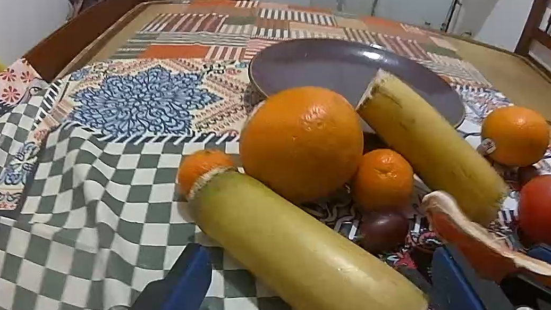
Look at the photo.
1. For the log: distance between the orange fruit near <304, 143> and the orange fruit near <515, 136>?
17.6 cm.
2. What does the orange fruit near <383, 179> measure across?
3.3 cm.
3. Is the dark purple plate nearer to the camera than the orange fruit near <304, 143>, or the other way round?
The orange fruit.
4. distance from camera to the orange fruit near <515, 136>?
22.5 cm.
